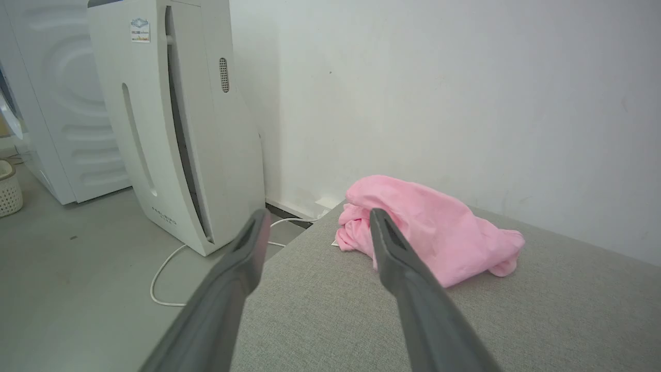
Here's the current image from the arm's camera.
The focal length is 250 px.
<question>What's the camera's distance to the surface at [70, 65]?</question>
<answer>approximately 88.9 centimeters</answer>
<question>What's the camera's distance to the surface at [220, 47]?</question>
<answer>approximately 64.5 centimeters</answer>
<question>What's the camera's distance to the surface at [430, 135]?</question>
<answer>approximately 65.1 centimeters</answer>
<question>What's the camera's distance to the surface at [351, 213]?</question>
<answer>approximately 37.9 centimeters</answer>
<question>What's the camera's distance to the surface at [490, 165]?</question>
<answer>approximately 59.9 centimeters</answer>
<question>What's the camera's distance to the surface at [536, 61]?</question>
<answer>approximately 48.8 centimeters</answer>
